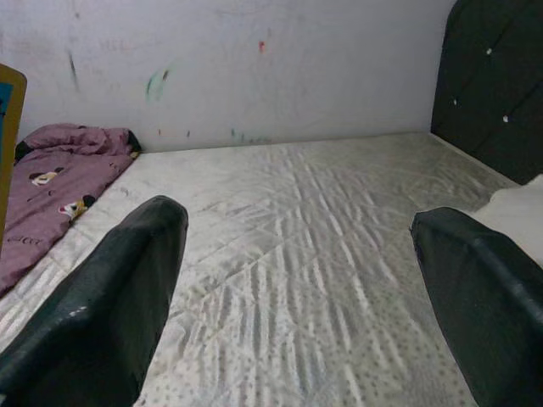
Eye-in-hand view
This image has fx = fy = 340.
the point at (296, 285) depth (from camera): 27.6 inches.
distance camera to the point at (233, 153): 55.6 inches.
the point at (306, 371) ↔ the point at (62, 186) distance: 39.9 inches.
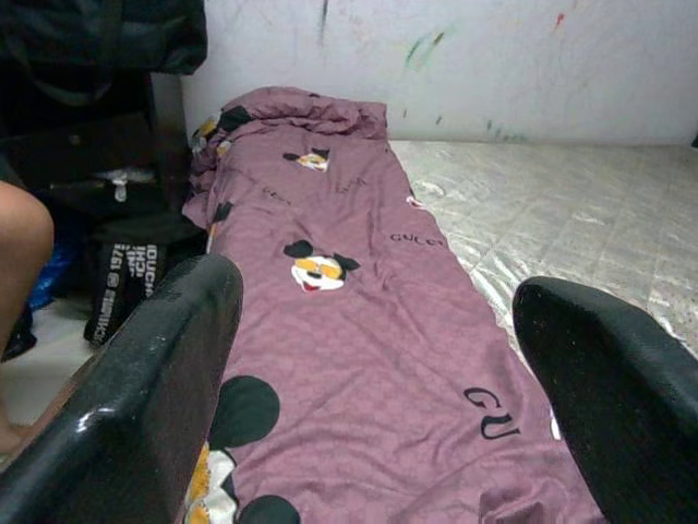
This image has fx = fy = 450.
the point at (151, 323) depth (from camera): 2.7 inches.
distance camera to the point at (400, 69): 53.4 inches.
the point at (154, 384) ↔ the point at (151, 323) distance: 0.5 inches.
